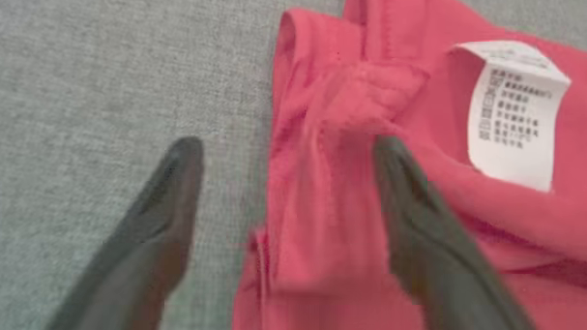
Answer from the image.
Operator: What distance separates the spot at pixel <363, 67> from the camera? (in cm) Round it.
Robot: About 12 cm.
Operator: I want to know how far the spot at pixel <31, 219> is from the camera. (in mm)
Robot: About 114 mm.
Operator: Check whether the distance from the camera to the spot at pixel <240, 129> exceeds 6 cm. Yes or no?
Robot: Yes.
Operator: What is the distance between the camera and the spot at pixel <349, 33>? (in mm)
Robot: About 142 mm.
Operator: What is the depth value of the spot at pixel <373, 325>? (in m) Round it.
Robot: About 0.12 m.
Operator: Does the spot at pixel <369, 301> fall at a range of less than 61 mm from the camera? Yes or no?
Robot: No.
